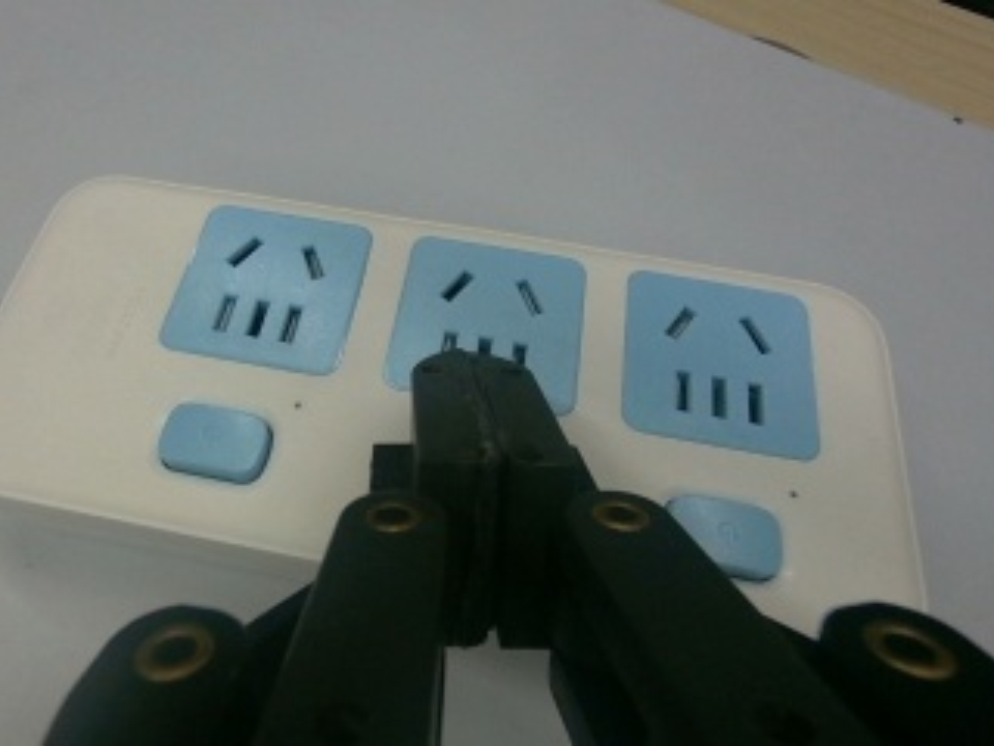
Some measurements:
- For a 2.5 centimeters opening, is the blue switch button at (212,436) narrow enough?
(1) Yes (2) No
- 1
